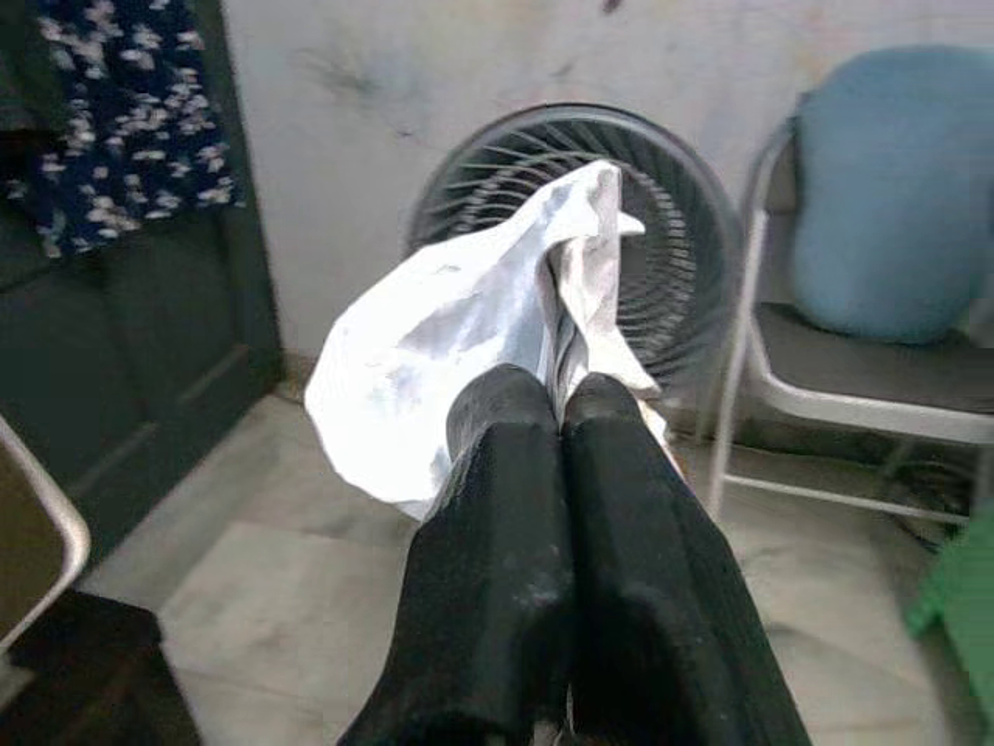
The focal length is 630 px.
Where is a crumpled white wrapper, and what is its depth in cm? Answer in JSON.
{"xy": [480, 319], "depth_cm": 11.7}
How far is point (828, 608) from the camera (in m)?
0.967
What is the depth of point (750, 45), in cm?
100.8
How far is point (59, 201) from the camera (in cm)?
85.3
